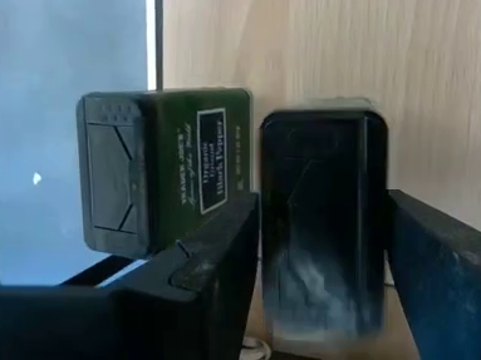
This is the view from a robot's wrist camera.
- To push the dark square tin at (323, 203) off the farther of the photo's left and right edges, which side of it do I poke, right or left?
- Right.
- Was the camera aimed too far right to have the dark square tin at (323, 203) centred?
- No.
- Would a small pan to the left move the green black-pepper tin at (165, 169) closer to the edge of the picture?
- No.
